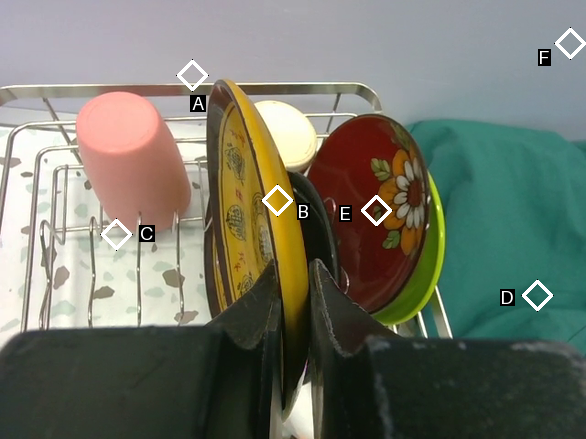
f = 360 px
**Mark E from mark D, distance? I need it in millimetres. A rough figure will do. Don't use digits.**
One hundred eighty-seven millimetres

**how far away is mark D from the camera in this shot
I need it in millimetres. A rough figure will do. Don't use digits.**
Three hundred thirty-one millimetres

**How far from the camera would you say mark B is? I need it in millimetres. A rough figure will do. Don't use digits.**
One hundred eleven millimetres

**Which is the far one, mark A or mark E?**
Mark A

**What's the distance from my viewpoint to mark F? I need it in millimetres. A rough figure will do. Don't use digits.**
Three hundred thirteen millimetres

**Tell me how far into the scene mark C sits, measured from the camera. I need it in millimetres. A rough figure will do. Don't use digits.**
Three hundred forty-four millimetres

